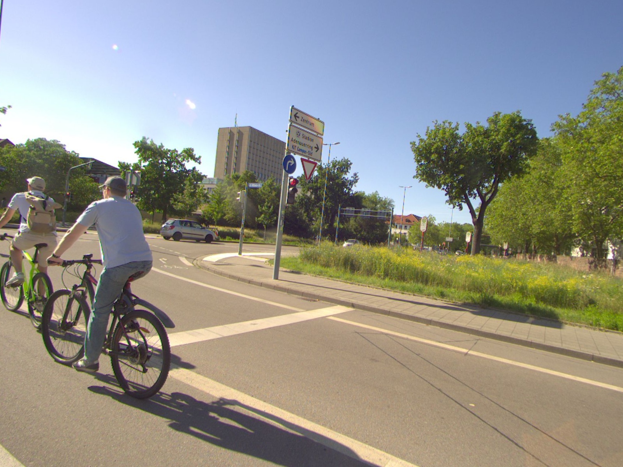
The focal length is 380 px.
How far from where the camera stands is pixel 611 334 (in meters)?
8.90

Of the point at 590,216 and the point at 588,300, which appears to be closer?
the point at 588,300

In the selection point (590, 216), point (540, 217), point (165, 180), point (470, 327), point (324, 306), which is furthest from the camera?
point (165, 180)

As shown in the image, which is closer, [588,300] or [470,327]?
[470,327]

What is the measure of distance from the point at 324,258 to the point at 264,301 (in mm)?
6969

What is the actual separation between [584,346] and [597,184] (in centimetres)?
3639

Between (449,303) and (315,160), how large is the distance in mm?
6077

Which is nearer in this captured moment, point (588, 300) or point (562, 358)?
point (562, 358)

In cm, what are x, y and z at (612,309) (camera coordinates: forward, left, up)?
(982, -785, -192)

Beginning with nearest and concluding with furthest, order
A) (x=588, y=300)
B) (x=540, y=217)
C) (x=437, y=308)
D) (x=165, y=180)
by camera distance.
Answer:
(x=437, y=308), (x=588, y=300), (x=540, y=217), (x=165, y=180)

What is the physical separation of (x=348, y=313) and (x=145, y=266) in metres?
6.00

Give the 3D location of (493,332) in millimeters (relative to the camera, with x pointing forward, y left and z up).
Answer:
(8016, -3853, -2016)

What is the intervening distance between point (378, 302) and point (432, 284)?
3.99 metres

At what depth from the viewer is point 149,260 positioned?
3.36m

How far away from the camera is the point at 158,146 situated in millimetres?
52173

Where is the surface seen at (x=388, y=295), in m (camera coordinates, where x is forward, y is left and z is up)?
(11.41, -2.31, -1.80)

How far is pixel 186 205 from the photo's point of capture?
46333 millimetres

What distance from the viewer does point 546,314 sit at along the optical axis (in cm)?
1001

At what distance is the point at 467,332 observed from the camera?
8131 millimetres

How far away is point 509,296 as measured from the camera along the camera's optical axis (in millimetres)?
11529

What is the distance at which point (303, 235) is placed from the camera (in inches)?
3105

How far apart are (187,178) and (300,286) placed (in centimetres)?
4757

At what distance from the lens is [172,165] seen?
5635 cm
